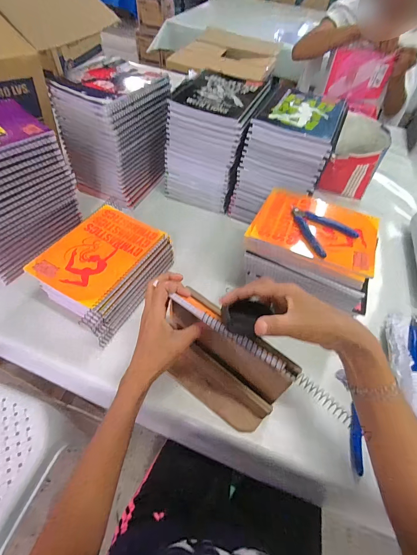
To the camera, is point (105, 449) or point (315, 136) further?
point (315, 136)

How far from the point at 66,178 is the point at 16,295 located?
24.0 cm

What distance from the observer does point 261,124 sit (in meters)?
0.519

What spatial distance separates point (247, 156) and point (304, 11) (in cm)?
225.5

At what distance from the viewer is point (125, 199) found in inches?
25.80

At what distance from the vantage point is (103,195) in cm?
67.7

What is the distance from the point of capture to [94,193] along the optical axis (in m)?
0.685

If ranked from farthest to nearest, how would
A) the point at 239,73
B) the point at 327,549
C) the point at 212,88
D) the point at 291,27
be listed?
the point at 291,27
the point at 239,73
the point at 327,549
the point at 212,88

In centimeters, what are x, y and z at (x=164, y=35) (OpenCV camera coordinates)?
(-24.5, -135.6, 158.9)

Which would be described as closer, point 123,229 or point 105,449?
point 105,449

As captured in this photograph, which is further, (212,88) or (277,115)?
(212,88)

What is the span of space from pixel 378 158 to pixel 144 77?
0.565 metres

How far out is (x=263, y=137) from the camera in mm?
530

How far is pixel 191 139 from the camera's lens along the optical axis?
0.578 metres

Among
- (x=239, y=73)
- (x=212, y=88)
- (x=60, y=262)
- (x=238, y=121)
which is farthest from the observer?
(x=239, y=73)

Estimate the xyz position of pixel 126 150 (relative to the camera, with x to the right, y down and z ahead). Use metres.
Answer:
(-0.170, -0.264, 0.591)

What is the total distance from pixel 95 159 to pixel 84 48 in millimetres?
995

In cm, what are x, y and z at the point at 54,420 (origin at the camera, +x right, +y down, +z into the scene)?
(-34.0, 31.6, 62.9)

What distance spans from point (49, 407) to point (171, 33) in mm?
1920

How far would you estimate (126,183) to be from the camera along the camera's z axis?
2.091 ft

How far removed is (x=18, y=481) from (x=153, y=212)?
673 mm

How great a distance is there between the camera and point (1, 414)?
0.616 metres

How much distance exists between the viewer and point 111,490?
331 millimetres
